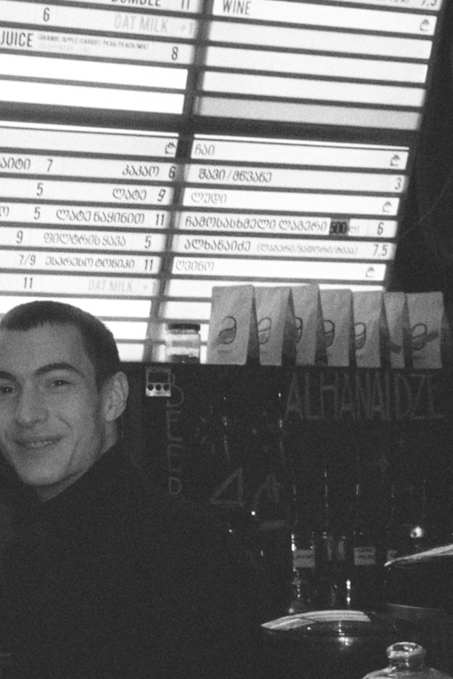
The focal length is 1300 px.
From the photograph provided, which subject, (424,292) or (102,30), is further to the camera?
(424,292)

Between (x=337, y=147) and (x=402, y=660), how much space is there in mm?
3036

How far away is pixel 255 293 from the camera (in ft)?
14.4

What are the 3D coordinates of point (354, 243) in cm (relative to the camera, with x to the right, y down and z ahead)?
(44, -33, 454)

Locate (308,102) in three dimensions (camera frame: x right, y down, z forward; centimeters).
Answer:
(27, -78, 437)

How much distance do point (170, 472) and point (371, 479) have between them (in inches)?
28.7

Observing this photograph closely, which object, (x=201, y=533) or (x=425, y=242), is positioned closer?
(x=201, y=533)

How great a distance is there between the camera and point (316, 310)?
4440mm

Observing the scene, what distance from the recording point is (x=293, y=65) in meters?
4.32

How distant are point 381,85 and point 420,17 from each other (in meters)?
0.25

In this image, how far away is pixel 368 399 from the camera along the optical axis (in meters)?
4.50

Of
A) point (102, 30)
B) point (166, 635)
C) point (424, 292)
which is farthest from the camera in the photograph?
point (424, 292)

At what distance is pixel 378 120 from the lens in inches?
176

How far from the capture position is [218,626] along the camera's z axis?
229 centimetres

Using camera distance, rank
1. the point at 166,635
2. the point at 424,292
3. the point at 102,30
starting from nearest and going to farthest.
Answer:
the point at 166,635
the point at 102,30
the point at 424,292

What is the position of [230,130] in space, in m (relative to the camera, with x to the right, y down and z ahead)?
(0.01, -0.68, 4.32)

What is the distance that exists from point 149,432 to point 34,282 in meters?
0.62

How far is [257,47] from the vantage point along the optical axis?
4.26m

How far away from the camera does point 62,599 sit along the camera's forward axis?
7.91 ft

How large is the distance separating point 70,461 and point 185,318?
1.91 m

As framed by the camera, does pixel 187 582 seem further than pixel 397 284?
No

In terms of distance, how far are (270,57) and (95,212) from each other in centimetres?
76

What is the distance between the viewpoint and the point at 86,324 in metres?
2.60
